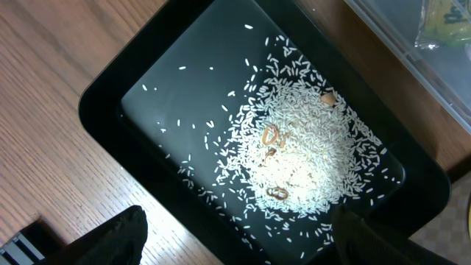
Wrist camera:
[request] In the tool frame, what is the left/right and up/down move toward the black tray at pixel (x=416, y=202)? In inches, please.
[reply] 6 inches right, 3 inches down.
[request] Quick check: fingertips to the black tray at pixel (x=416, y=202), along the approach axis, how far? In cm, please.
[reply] 9 centimeters.
